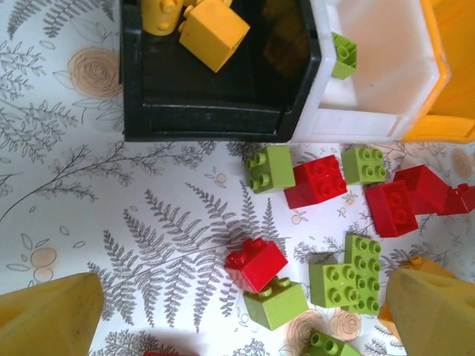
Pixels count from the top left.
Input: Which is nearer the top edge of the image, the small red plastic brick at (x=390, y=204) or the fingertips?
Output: The small red plastic brick at (x=390, y=204) is closer to the top edge than the fingertips.
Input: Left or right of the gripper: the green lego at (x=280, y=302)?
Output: I'd say right.
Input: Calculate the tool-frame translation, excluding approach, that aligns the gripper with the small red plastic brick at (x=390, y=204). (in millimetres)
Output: You'd move 135 millimetres to the right and 64 millimetres down.
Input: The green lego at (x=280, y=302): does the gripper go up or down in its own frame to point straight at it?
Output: For pointing at the green lego at (x=280, y=302), the required vertical shift in the gripper's frame is down.
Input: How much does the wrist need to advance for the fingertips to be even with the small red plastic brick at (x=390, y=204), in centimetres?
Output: That'd be 15.7 centimetres.
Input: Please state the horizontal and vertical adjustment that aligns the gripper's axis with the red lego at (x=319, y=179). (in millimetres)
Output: The in-plane displacement from the gripper axis to the red lego at (x=319, y=179) amounts to 57 millimetres to the right and 23 millimetres down.
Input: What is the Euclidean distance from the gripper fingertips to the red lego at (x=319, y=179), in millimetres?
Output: About 138 millimetres.
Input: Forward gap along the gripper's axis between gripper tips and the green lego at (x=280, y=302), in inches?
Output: 2.6 inches ahead.
